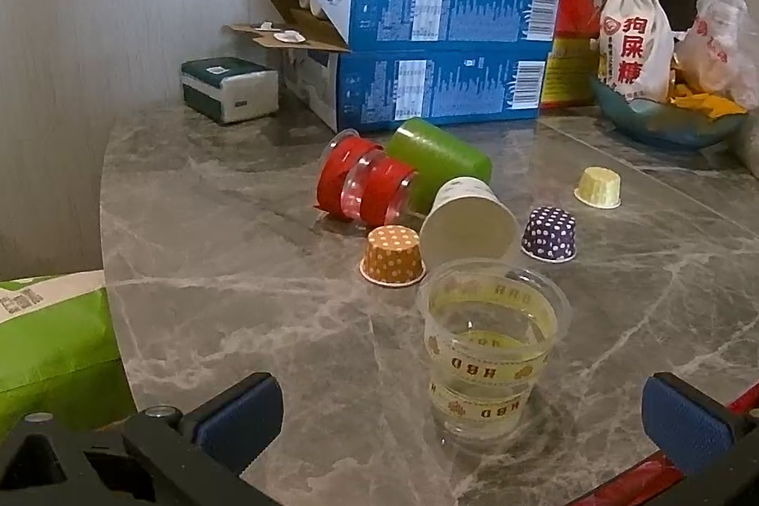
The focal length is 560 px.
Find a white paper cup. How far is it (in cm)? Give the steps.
Location: (467, 223)
Edges: (421, 227), (510, 212)
Span in pixels = sqrt((510 - 421)**2 + (227 - 212)**2) = 90 px
Physical span ~ 6.2 cm
Depth = focal length * physical span / span in pixels = 560 * 6.2 / 90 = 38.6 cm
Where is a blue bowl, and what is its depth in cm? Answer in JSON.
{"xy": [662, 125], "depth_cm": 69.5}
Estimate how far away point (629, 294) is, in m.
0.417
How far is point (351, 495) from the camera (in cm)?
24.4
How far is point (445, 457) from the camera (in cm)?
27.1
